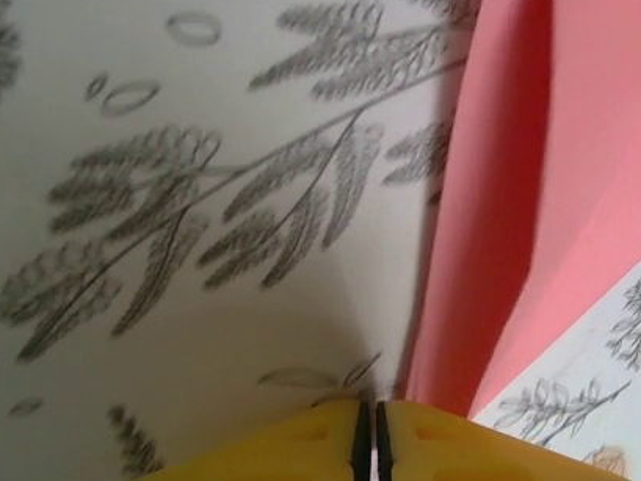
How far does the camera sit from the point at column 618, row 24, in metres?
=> The estimated depth of the point at column 618, row 24 from the camera is 0.084 metres.
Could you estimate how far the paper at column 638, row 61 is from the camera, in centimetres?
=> From the lens, the paper at column 638, row 61 is about 8.7 centimetres away.
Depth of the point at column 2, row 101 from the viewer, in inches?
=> Measured from the camera, the point at column 2, row 101 is 2.5 inches away.
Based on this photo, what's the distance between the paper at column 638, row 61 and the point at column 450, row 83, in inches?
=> distance from the paper at column 638, row 61 to the point at column 450, row 83 is roughly 1.3 inches
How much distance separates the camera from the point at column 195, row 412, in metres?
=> In camera coordinates, the point at column 195, row 412 has a depth of 0.085 metres.
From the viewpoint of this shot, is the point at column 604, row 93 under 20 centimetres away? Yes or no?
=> Yes
